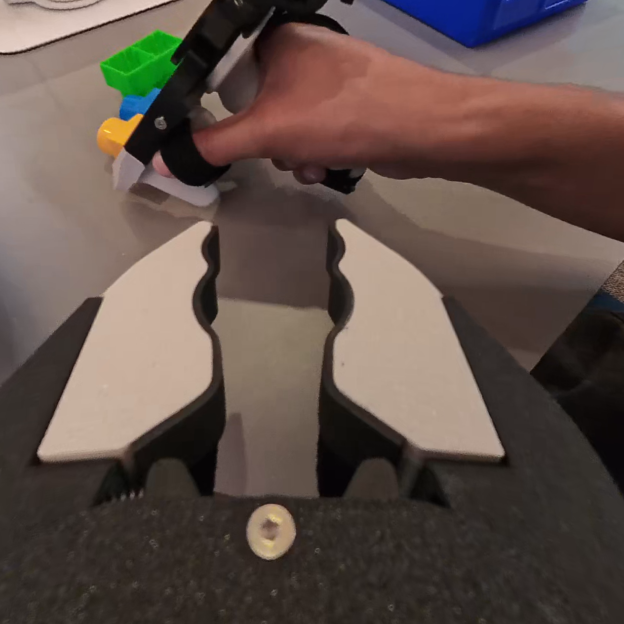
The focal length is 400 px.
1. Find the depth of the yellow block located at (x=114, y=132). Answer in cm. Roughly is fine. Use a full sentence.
The yellow block located at (x=114, y=132) has a depth from the camera of 24 cm.
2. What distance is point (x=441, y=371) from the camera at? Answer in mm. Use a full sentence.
From where the picture was taken, point (x=441, y=371) is about 80 mm away.
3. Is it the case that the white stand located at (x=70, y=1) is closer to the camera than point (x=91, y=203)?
No
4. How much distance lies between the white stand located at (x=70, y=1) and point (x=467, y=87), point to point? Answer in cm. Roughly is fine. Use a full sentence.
The distance separating the white stand located at (x=70, y=1) and point (x=467, y=87) is roughly 45 cm.
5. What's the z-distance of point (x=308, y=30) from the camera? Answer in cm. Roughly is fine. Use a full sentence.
The range from the camera to point (x=308, y=30) is 17 cm.
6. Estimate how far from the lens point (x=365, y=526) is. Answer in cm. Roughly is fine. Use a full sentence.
The camera sees point (x=365, y=526) at a depth of 5 cm.
